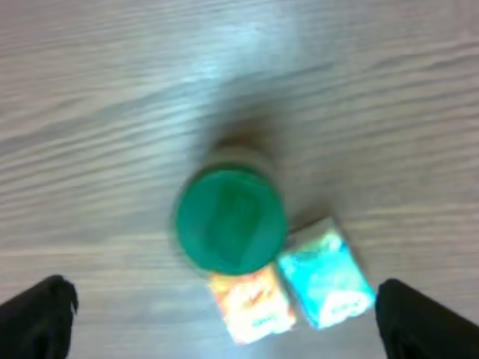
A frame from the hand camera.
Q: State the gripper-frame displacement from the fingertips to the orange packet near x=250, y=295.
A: Right 0.5 inches, down 4.7 inches, forward 4.8 inches
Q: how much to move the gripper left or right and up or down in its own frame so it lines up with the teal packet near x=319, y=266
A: Right 2.5 inches, down 3.7 inches
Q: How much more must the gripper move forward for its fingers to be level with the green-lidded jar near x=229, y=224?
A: 3.2 inches
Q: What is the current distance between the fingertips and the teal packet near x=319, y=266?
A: 6.6 inches
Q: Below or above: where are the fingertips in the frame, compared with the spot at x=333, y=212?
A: Below
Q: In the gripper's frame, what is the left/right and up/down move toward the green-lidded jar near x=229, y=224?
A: Left 0.1 inches, down 1.2 inches
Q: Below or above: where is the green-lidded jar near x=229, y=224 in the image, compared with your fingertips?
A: Above
